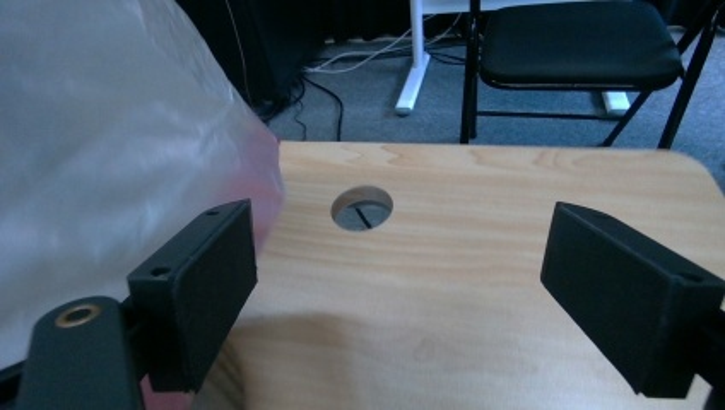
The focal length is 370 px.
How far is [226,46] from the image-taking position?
53.27 inches

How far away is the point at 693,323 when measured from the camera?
6.2cm

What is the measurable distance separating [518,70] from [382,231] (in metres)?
0.632

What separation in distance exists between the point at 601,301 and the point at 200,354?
0.082 metres

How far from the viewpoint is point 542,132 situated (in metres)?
1.253

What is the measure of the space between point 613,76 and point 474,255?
0.661m

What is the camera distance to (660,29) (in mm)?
763

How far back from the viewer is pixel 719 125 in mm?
1145

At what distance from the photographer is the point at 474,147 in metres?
0.328

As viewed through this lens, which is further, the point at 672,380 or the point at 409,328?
the point at 409,328

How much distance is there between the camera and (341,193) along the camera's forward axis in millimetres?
312

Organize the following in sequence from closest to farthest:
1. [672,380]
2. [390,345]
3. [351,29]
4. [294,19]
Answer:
[672,380]
[390,345]
[294,19]
[351,29]

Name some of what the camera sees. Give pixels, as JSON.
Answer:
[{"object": "bag", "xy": [111, 154]}]

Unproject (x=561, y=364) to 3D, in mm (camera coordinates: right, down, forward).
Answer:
(105, 84, 193)

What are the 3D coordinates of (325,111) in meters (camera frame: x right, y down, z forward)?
(-0.154, -0.396, 1.587)

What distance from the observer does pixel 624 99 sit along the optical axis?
126.2cm

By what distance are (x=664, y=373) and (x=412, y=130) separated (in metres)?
1.368

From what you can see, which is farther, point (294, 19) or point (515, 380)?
point (294, 19)
